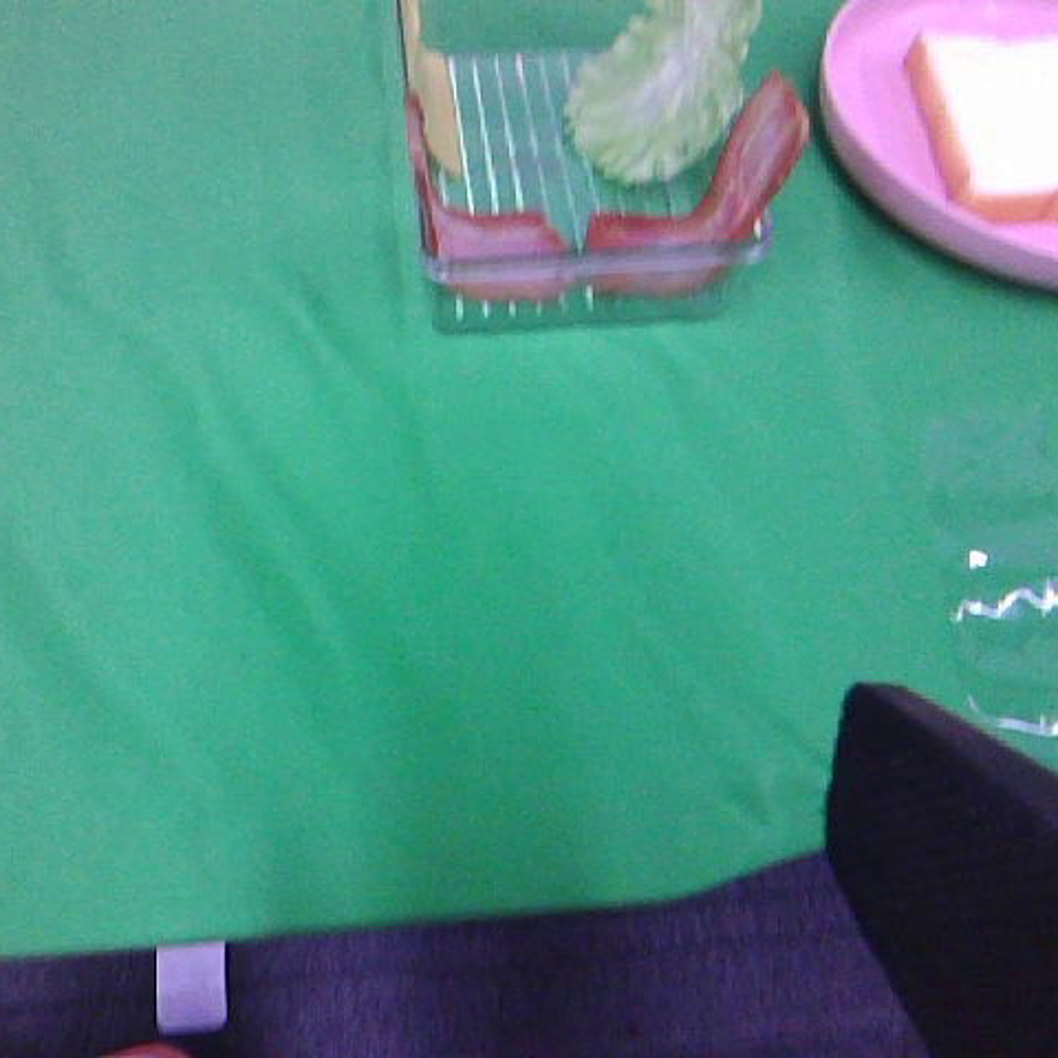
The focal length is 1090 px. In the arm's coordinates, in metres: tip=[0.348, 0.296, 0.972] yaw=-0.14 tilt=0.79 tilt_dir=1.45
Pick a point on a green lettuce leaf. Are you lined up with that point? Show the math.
Green lettuce leaf: at (653, 100)
Where the gripper would land if it went straight down: (385, 900)
Error right in the picture: about 0.112 m
Error up in the picture: about 0.322 m
Picture right, in the arm's axes = (cos(yaw), sin(yaw)) = (cos(-0.14), sin(-0.14)) = (0.990, -0.140)
Picture up, in the arm's axes = (-sin(yaw), cos(yaw)) = (0.140, 0.990)
Move = error right * picture right + error up * picture up = 0.112 * (0.990, -0.140) + 0.322 * (0.140, 0.990) = (0.156, 0.303) m
New position = tip + move = (0.348, 0.296) + (0.156, 0.303) = (0.504, 0.599) m
Distance to move = sqrt(0.156^2 + 0.303^2) = 0.341 m
Lined up (within 0.02 m)? 0.341 >= 0.02, so no
